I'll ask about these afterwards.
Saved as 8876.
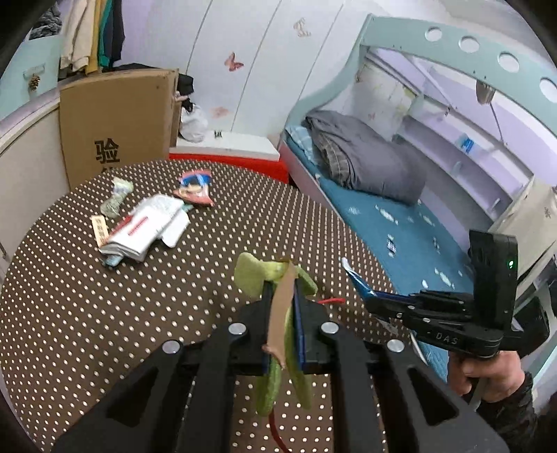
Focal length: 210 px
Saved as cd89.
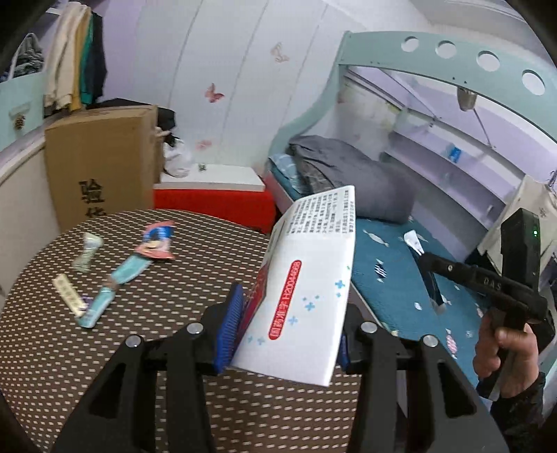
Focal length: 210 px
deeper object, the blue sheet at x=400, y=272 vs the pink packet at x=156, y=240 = blue sheet
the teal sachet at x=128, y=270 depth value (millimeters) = 245
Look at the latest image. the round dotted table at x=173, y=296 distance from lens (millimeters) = 246
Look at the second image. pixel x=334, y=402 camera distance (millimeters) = 186
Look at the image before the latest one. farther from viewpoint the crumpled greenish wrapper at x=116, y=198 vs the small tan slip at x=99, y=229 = crumpled greenish wrapper
